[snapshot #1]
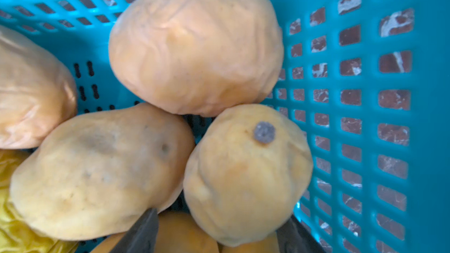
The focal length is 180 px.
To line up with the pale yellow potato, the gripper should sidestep left.
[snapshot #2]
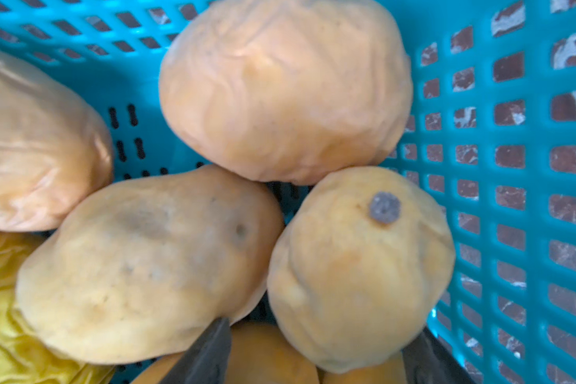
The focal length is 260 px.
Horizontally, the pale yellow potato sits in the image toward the left.
